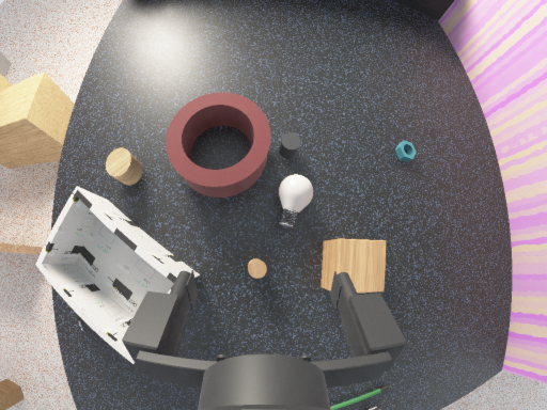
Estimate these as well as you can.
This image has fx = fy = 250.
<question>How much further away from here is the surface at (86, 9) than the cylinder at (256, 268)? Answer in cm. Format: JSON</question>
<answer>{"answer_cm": 99.4}</answer>
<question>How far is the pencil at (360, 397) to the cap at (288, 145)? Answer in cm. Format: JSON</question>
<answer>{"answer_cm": 33.6}</answer>
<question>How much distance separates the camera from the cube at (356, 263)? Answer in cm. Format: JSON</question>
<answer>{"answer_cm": 22.8}</answer>
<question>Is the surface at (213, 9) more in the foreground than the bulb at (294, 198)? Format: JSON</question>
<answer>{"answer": false}</answer>
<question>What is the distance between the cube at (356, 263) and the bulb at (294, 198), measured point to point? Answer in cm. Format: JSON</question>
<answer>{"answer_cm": 9.1}</answer>
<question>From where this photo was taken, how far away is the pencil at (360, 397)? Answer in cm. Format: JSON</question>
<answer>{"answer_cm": 24.3}</answer>
